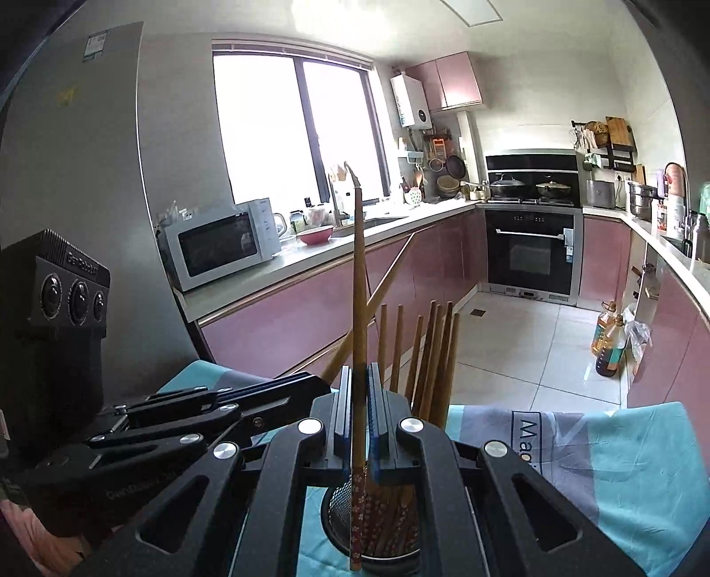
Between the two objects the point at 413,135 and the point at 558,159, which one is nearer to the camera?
the point at 558,159

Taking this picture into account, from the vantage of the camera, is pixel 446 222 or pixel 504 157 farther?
pixel 504 157

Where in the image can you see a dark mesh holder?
(341, 515)

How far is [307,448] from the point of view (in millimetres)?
70

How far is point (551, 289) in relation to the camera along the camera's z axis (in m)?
1.754

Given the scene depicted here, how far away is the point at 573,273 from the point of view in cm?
155.5

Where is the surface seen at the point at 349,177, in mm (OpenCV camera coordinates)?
(-45, -744, 1434)

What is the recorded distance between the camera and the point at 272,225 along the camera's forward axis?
1.043 m

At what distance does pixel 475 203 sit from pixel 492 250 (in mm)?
415

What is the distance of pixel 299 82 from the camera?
1.395 metres

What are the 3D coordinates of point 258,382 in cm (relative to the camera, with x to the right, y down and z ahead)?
(-16.5, 12.6, 42.5)

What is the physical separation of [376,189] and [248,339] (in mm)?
1800

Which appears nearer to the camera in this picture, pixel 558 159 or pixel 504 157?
pixel 558 159

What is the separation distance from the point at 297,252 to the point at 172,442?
3.463 ft

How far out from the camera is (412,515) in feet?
0.491

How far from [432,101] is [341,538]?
287.7cm

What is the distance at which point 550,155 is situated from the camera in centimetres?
158.8

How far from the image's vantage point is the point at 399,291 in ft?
4.546
